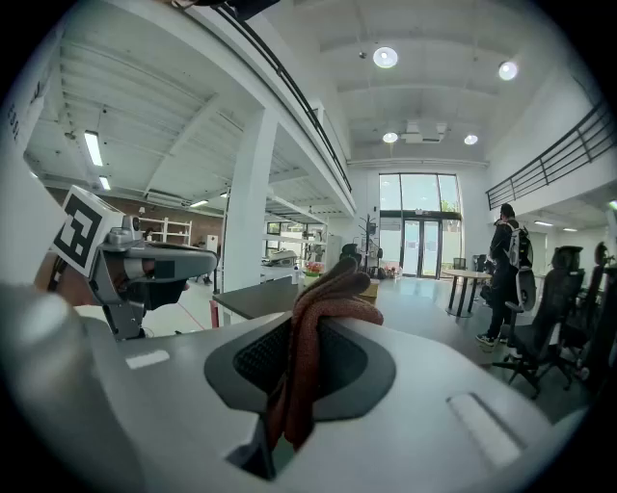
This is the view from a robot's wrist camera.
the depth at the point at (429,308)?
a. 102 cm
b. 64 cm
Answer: b
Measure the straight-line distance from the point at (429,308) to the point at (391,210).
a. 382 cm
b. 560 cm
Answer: b
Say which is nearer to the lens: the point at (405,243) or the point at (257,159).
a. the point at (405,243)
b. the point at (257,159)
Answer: b
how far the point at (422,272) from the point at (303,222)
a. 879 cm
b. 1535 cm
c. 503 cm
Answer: c
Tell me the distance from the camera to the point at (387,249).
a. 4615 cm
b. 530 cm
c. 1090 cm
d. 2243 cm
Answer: b
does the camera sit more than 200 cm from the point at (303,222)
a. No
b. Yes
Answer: b
